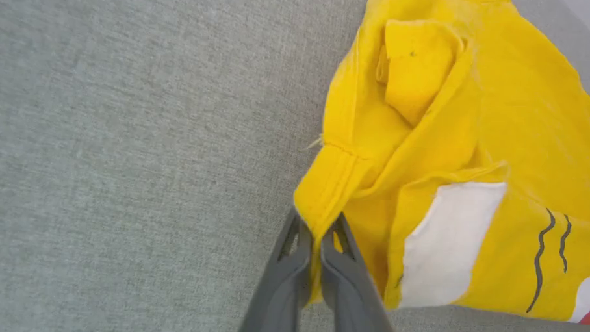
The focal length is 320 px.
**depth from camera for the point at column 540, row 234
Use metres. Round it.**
0.21 metres

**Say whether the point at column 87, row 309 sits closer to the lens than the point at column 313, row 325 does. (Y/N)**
Y

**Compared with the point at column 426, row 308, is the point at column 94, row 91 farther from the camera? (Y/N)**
N

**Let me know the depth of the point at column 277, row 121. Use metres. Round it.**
0.16 metres

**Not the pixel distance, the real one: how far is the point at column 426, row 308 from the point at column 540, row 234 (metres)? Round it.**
0.10 metres

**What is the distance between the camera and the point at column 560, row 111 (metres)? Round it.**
0.26 metres

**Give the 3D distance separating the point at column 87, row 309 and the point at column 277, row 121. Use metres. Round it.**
0.11 metres

